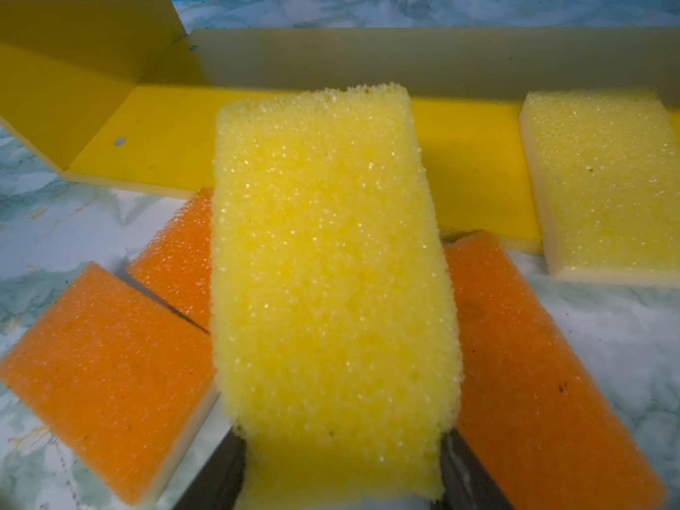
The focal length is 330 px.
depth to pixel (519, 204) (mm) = 203
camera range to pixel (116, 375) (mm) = 169
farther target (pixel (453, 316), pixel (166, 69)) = pixel (166, 69)
